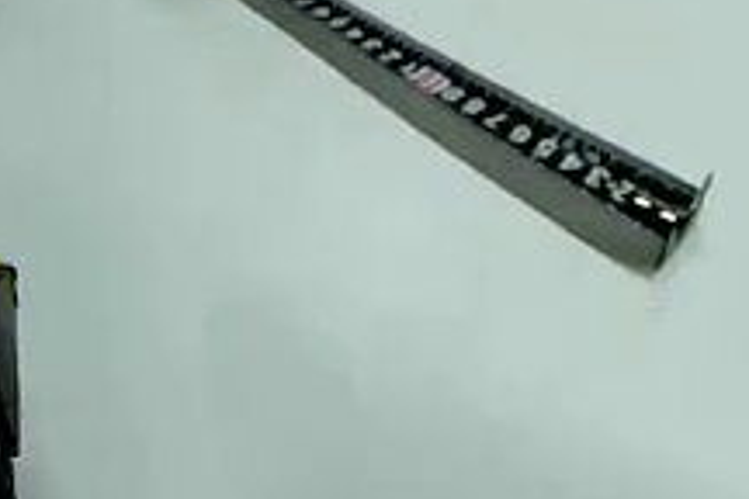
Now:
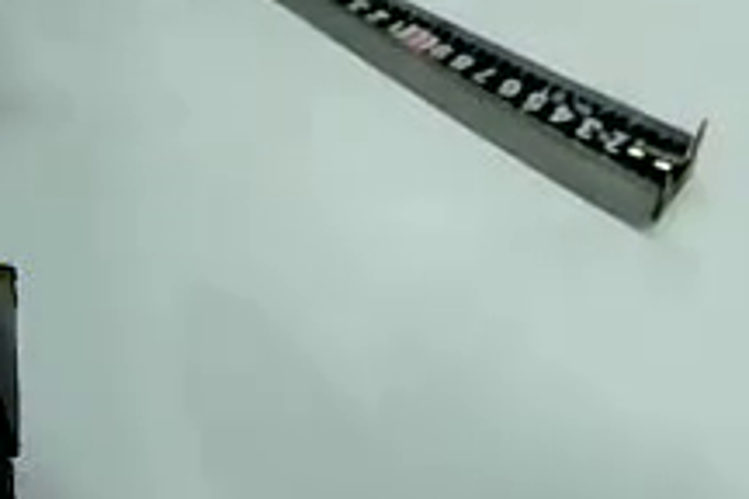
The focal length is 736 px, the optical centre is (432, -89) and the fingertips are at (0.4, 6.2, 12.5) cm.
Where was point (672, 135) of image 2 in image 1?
[678, 187]
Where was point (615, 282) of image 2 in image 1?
[617, 325]
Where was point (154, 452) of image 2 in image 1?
[162, 470]
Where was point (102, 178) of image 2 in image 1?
[113, 202]
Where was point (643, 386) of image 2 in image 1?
[641, 425]
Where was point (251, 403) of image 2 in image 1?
[257, 426]
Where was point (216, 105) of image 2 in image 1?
[228, 137]
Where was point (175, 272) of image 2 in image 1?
[179, 289]
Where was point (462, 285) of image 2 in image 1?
[468, 325]
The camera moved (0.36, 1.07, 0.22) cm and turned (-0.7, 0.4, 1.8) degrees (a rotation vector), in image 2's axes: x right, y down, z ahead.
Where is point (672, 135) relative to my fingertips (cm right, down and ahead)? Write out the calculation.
Same point in image 1: (678, 187)
Lens distortion: too large to triangulate
Estimated depth: about 20.2 cm
Right of the camera: about 7.1 cm
Down from the camera: about 6.6 cm
Offset = (right, down, depth) - fingertips = (7.1, 6.6, 20.2) - (0.4, 6.2, 12.5) = (6.7, 0.4, 7.7) cm
Would closing now pinch that exact spot? no
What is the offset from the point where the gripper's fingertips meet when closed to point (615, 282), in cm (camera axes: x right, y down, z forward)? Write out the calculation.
Same point in image 1: (617, 325)
Lens distortion: too large to triangulate
Estimated depth: about 17.1 cm
Right of the camera: about 4.8 cm
Down from the camera: about 9.7 cm
Offset = (right, down, depth) - fingertips = (4.8, 9.7, 17.1) - (0.4, 6.2, 12.5) = (4.4, 3.5, 4.6) cm
Would closing now pinch that exact spot? no
